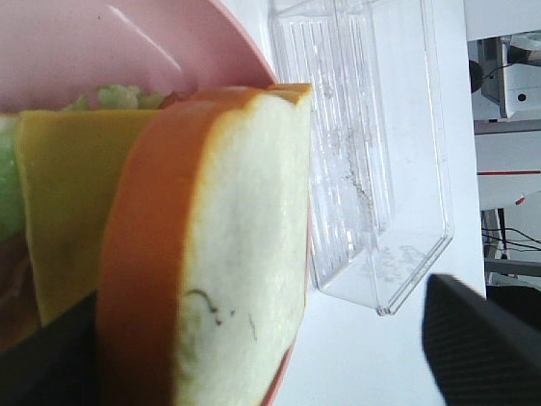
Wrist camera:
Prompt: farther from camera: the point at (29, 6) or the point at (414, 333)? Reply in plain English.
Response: Of the two, the point at (29, 6) and the point at (414, 333), the farther is the point at (414, 333).

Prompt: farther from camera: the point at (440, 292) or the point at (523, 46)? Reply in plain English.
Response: Of the two, the point at (440, 292) and the point at (523, 46), the farther is the point at (523, 46).

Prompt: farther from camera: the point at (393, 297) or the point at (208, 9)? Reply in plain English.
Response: Of the two, the point at (393, 297) and the point at (208, 9), the farther is the point at (393, 297).

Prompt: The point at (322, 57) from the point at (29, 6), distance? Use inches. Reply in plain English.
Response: Measured in 3D, the distance from the point at (322, 57) to the point at (29, 6) is 7.7 inches.

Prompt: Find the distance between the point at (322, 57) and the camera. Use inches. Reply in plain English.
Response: Measured from the camera, the point at (322, 57) is 12.2 inches away.

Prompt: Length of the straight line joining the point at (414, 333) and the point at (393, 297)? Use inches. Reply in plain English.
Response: distance from the point at (414, 333) to the point at (393, 297) is roughly 7.3 inches

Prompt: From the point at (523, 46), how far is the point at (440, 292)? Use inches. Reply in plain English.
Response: Measured point to point, the point at (523, 46) and the point at (440, 292) are 113.6 inches apart.

